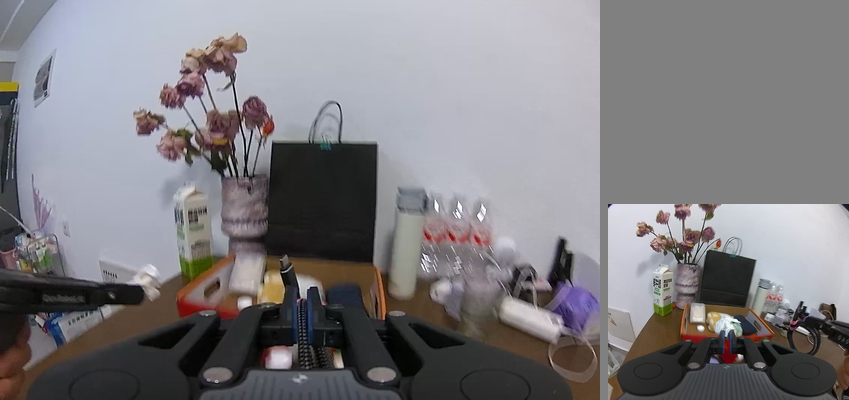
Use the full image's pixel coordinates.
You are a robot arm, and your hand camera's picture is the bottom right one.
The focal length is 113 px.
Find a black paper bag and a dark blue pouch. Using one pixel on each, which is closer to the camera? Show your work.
Black paper bag: pixel (727, 281), depth ≈ 55.6 cm
Dark blue pouch: pixel (746, 324), depth ≈ 48.8 cm
Comparison: 48.8 < 55.6
Closer: dark blue pouch
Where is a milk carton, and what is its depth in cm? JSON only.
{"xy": [663, 291], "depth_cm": 42.4}
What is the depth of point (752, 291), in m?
0.717
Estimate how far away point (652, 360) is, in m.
0.054
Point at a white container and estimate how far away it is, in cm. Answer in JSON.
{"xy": [697, 313], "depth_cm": 45.5}
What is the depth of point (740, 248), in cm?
59.4
